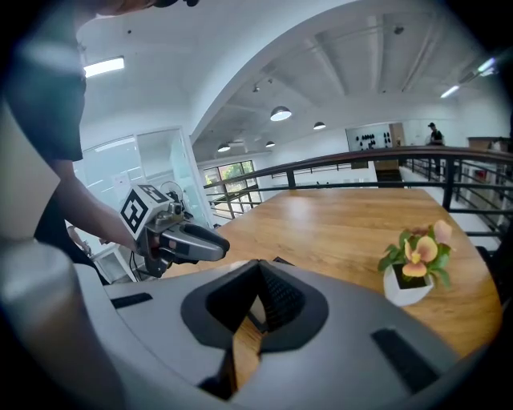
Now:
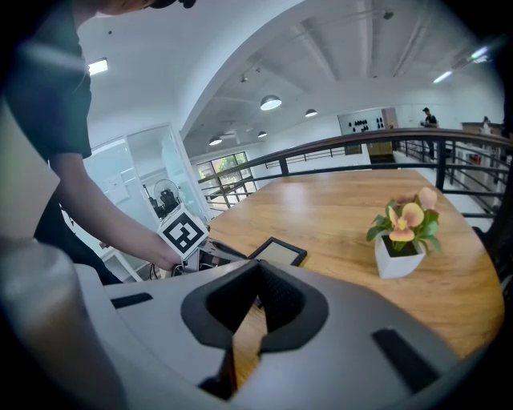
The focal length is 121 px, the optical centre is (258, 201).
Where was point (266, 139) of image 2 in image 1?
[274, 149]
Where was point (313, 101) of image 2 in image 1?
[322, 114]
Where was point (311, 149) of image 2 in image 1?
[318, 163]
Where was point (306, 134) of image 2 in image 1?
[313, 146]
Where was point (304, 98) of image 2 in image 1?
[314, 111]
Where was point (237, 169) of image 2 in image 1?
[243, 178]
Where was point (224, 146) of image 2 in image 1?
[232, 153]
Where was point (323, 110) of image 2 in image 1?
[331, 124]
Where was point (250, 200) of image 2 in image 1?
[255, 212]
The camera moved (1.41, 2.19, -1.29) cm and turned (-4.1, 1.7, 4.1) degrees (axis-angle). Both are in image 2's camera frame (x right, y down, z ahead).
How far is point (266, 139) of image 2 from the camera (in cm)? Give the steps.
Same point in image 1: (274, 149)
Lens distortion: small
Corrected for the turn = (274, 149) rotated by (4.1, -1.7, -4.1) degrees = (267, 138)
Disparity in x = 267 − 266 = 1 px, too small to triangulate
Depth ≈ 601.5 cm
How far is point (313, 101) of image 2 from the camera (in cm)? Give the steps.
Same point in image 1: (322, 114)
Lens distortion: too large to triangulate
Depth ≈ 380.7 cm
